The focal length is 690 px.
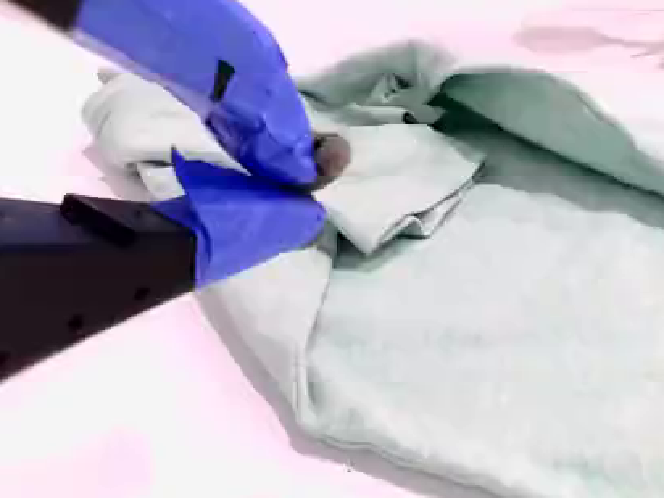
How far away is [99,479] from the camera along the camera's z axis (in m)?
0.17

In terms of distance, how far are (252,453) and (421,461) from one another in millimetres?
41

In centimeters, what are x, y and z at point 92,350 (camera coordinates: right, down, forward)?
(-6.9, 3.2, 21.3)

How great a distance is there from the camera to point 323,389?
172 mm

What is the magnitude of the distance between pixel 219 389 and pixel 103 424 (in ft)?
0.09

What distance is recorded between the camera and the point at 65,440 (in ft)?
0.59

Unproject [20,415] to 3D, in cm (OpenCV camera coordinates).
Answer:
(-7.9, 4.6, 19.1)

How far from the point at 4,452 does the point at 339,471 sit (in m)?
0.08

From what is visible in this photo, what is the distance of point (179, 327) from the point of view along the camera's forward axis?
21.9cm

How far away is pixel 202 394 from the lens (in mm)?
189

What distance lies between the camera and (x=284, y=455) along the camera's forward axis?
16.5 cm

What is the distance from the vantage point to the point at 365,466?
0.16 meters

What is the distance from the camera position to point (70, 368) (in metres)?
0.21

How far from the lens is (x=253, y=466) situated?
0.537 ft

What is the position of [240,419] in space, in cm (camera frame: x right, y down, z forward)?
(-2.2, 4.6, 17.8)
